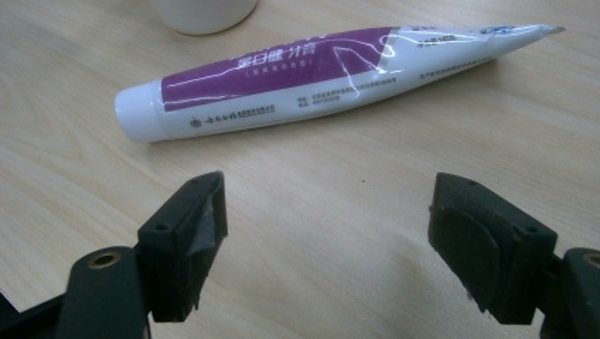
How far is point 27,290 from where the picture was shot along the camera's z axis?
129 millimetres

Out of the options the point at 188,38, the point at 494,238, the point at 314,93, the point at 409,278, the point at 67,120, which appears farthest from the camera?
the point at 188,38

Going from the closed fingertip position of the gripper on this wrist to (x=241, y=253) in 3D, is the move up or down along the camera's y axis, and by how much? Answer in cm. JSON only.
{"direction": "down", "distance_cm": 2.8}

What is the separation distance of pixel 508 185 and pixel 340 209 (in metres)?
0.072

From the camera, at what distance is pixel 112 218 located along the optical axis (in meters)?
0.141

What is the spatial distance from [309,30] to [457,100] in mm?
97

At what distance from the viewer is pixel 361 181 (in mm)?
137

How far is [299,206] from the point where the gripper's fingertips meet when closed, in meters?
0.025

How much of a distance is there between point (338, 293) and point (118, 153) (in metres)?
0.130

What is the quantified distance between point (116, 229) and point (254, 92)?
0.088 metres

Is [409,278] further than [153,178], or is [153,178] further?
[153,178]

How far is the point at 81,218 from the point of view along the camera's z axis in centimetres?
14.3

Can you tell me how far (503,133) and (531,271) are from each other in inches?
3.90

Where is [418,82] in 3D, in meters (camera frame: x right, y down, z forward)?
(0.055, -0.040, 0.142)

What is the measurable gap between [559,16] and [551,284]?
0.612 feet

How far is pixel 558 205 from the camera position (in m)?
0.123

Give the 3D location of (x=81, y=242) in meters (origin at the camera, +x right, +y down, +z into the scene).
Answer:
(-0.098, 0.033, 0.137)

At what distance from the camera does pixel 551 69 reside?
0.156 m

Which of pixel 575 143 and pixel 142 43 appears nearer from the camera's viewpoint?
pixel 575 143

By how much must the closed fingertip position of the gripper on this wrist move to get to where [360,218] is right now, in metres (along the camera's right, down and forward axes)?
(0.017, 0.014, 0.017)

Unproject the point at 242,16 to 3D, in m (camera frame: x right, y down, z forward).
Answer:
(-0.036, -0.098, 0.197)

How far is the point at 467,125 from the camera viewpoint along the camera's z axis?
0.477 ft

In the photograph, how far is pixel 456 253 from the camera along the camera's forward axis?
8.0 cm

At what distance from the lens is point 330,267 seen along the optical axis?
0.395 feet

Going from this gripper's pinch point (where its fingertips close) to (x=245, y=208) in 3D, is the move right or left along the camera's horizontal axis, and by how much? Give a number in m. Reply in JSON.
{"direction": "left", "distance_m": 0.033}

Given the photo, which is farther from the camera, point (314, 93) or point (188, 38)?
point (188, 38)

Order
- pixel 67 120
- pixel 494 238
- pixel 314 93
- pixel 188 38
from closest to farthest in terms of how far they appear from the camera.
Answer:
pixel 494 238
pixel 314 93
pixel 67 120
pixel 188 38
